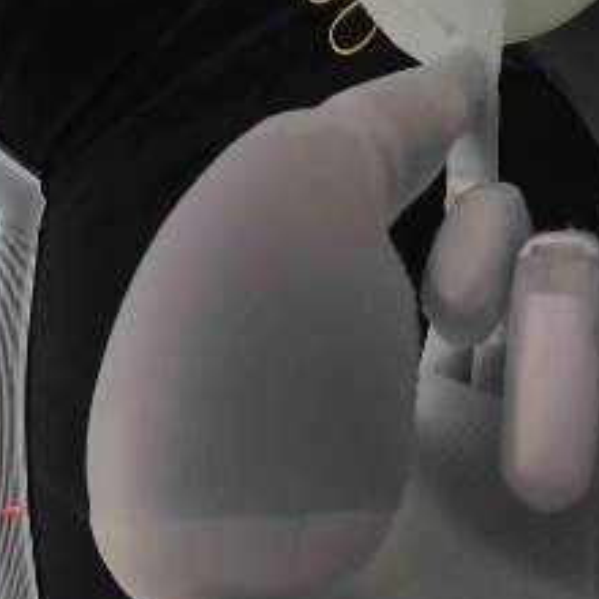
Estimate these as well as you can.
How far does point (156, 9) lie from the point of view of this shot? (Unit: centimeters)
Answer: 112.1 centimetres
How far does point (170, 170) lie from the point of view of this shot? (Unit: centimeters)
Answer: 107.6 centimetres
How far does point (148, 85) lie from the point of view of this shot? (Unit: centimeters)
Answer: 120.3 centimetres
How far does point (156, 175) lie from the point of view of this shot? (Unit: centimeters)
Answer: 110.4 centimetres
How far does point (167, 42) lie from the point of view of this shot? (Unit: centimeters)
Answer: 118.2 centimetres
How far does point (249, 6) lie from the point of view of this shot? (Unit: centimeters)
Answer: 103.3 centimetres
Find the distance between point (200, 61) and the camera. (Unit: centimeters)
Answer: 112.4 centimetres
